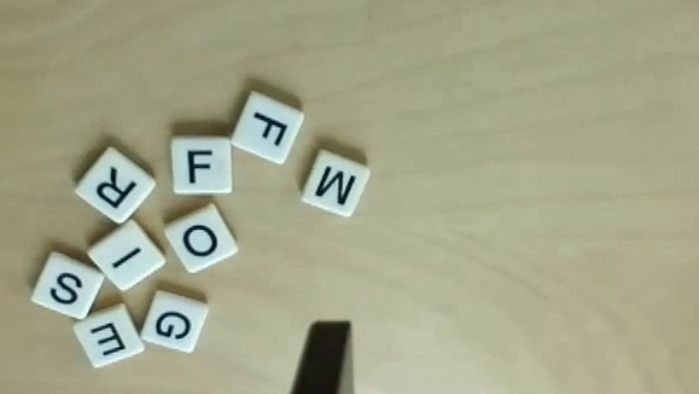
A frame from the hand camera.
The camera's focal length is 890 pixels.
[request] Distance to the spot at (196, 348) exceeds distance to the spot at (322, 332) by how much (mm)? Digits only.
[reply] 170
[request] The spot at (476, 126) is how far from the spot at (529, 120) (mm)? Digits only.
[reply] 19
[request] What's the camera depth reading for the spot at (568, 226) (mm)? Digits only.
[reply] 319
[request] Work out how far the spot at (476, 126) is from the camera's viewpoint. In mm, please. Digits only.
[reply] 303
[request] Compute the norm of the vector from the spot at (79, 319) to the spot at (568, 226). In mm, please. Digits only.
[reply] 175
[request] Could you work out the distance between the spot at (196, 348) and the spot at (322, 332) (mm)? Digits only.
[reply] 180
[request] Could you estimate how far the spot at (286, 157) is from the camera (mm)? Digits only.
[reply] 296
